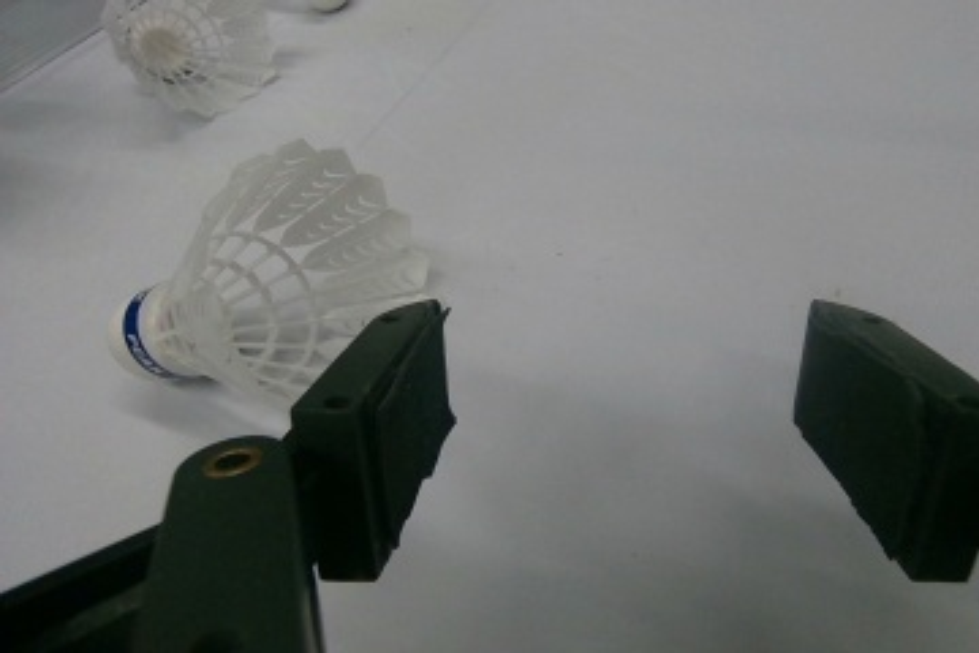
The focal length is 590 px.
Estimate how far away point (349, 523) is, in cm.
6.9
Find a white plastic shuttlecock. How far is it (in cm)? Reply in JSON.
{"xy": [303, 262], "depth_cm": 14.9}
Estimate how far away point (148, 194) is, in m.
0.227
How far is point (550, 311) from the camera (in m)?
0.157
